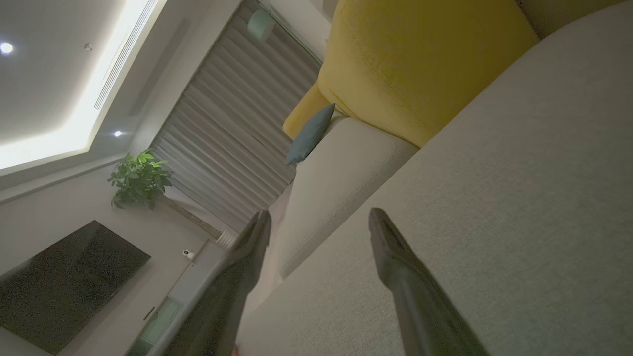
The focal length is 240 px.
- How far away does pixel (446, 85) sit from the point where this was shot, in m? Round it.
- roughly 0.50 m
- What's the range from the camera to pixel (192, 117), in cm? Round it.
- roughly 371 cm
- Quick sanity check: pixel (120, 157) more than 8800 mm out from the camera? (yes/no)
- no
